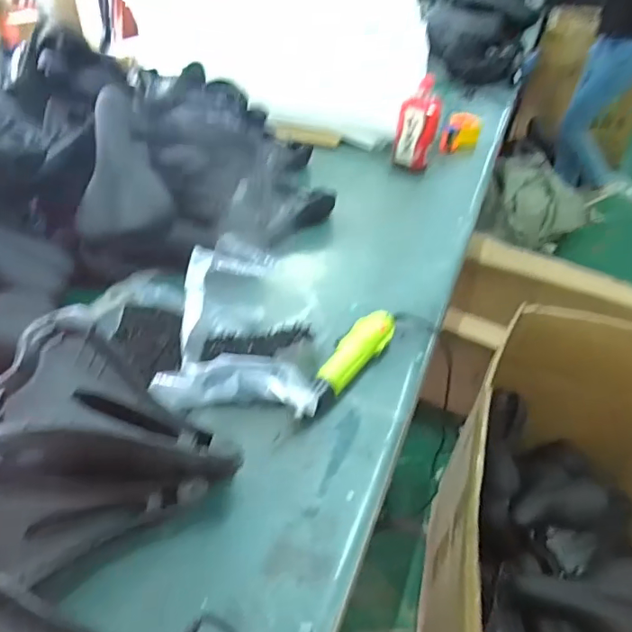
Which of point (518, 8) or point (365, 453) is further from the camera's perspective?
point (518, 8)

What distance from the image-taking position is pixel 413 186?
1.30 metres

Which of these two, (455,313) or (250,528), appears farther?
(455,313)

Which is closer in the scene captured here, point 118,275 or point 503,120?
point 118,275

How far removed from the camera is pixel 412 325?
815 mm

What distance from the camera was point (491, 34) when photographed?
6.570ft

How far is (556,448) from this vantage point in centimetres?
115.3

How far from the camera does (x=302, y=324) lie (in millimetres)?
802

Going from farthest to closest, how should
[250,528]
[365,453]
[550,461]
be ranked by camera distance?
1. [550,461]
2. [365,453]
3. [250,528]

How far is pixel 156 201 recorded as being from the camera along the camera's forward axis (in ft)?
2.67

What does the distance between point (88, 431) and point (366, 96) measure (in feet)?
4.50

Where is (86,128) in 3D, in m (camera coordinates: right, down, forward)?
(-0.402, -0.329, 0.883)

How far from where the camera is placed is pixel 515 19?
218.6cm

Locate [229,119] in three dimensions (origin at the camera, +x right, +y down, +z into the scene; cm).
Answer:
(-17.7, -40.1, 102.7)

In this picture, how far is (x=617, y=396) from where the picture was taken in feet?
4.07

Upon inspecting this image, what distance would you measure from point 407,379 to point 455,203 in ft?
1.99

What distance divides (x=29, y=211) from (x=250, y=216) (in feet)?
1.29

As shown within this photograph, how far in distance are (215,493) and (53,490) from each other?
16.9cm

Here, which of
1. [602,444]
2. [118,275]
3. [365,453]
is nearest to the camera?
[365,453]

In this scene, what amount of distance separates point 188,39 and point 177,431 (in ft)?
7.63

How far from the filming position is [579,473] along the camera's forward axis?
3.774ft

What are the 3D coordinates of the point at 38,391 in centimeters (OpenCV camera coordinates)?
(-27.7, 7.5, 50.3)

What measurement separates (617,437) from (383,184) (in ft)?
2.80
